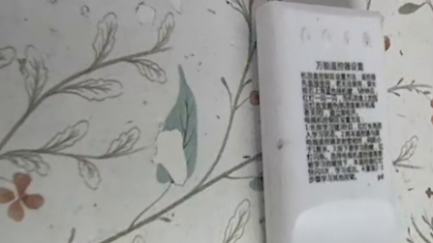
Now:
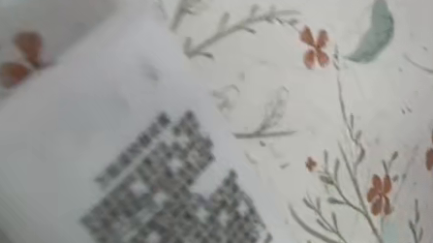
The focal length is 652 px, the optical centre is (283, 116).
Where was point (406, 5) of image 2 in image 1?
out of view
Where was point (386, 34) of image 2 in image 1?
out of view
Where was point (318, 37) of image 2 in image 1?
out of view
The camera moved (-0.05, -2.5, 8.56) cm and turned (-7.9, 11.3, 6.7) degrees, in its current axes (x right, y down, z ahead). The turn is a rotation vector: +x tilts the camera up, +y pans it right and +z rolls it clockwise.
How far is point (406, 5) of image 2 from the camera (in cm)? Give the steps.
In image 1: out of view, so can't triangulate
Estimated depth ~ 22.1 cm
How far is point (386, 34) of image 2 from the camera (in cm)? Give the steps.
In image 1: out of view, so can't triangulate
Estimated depth ~ 21.3 cm
